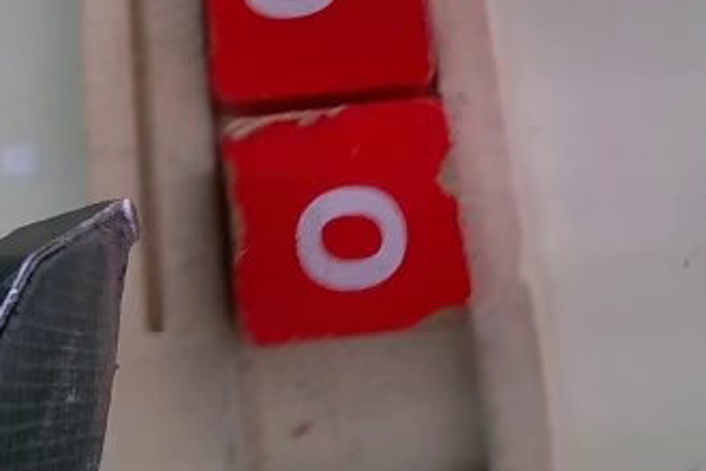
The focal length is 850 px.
Query: Check whether the width of the red block near 343,208 is under 6.5 cm. Yes or no?
Result: Yes
Query: What is the distance between the camera and the wooden tray near 247,459 in centimeters? Round it.
Result: 11 cm
